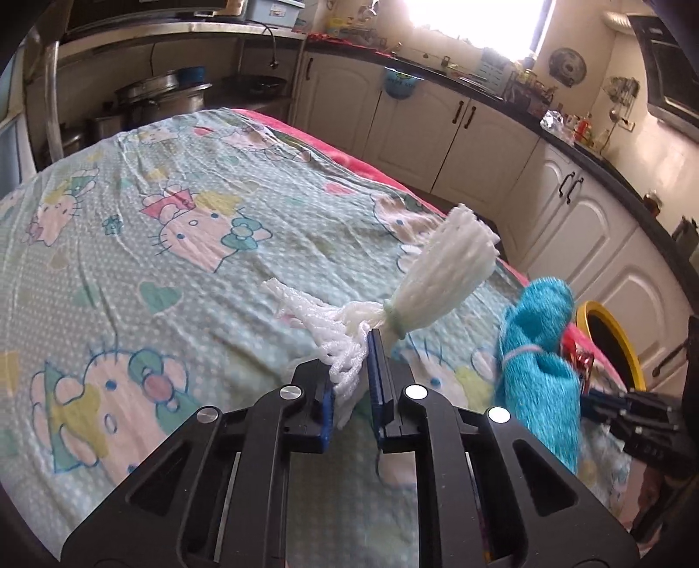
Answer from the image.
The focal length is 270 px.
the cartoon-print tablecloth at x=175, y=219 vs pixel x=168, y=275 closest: Pixel x=168, y=275
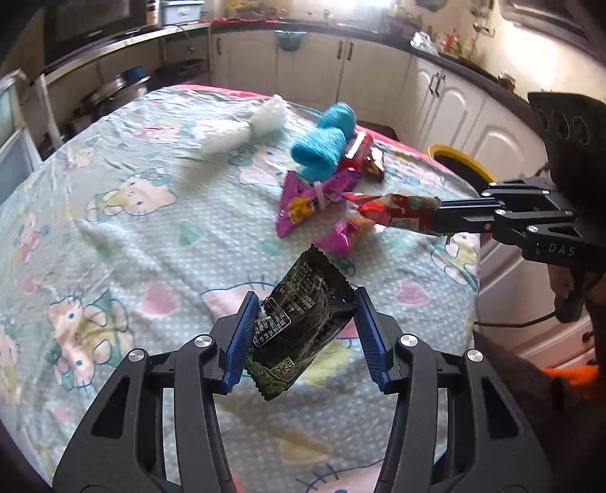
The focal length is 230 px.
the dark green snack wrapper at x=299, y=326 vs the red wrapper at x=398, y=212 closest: The dark green snack wrapper
